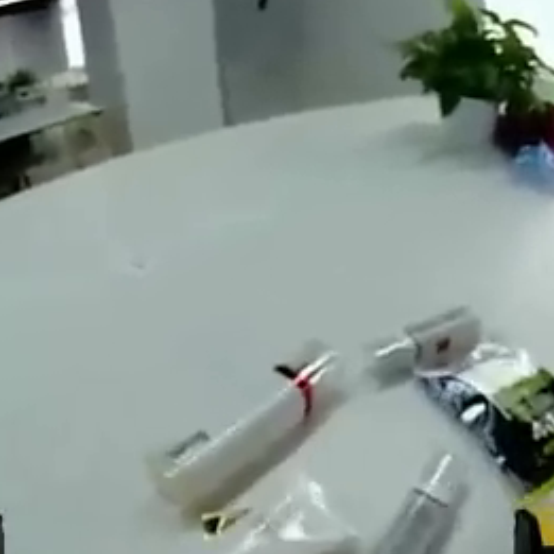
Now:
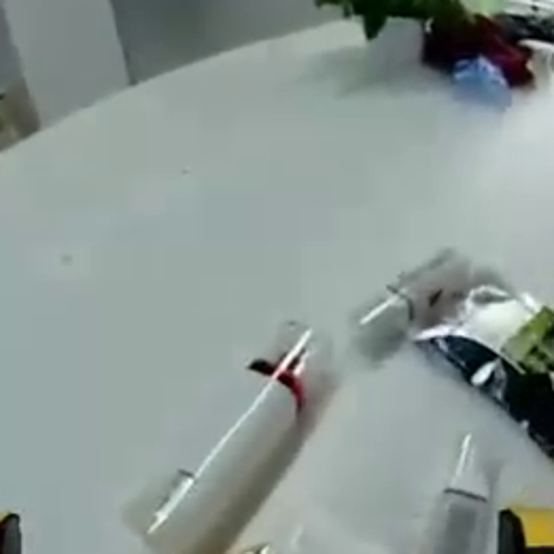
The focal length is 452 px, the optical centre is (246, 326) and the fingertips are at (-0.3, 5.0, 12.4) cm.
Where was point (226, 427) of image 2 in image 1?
[245, 412]
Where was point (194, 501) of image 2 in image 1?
[204, 465]
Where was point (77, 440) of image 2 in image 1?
[117, 406]
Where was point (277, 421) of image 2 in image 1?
[287, 416]
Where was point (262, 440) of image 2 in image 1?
[272, 428]
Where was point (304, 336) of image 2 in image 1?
[326, 355]
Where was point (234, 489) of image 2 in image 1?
[239, 461]
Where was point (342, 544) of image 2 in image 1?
[317, 519]
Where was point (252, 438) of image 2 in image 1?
[264, 425]
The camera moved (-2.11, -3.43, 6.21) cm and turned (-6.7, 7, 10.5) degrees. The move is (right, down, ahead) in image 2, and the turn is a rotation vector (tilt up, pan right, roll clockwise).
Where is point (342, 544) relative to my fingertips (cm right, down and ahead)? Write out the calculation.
In image 1: (317, 519)
Lens distortion: too large to triangulate
Depth by eye ≈ 21.3 cm
Right of the camera ≈ 5.0 cm
Down from the camera ≈ 11.4 cm
Offset = (right, down, depth) - fingertips = (5.0, 11.4, 21.3) - (-0.3, 5.0, 12.4) = (5.3, 6.4, 8.9) cm
Is that point where the fingertips would close? no
